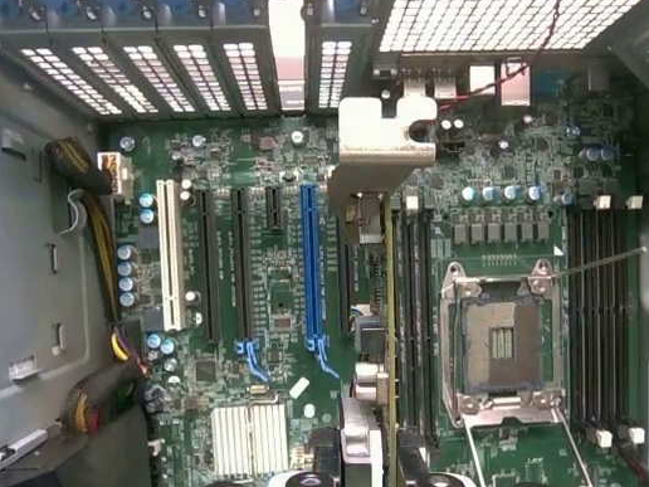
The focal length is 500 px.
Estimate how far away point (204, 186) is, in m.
0.293
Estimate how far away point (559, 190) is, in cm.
30.6
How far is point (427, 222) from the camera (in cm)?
29.5
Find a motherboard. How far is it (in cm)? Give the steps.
Pixel: (259, 306)
Endpoints: (124, 315), (636, 296)
Size in the image = sqrt((636 - 124)**2 + (315 - 296)**2) = 512 px
Real size ~ 31.7 cm
Depth = focal length * real size / size in the image = 500 * 31.7 / 512 = 31.0 cm
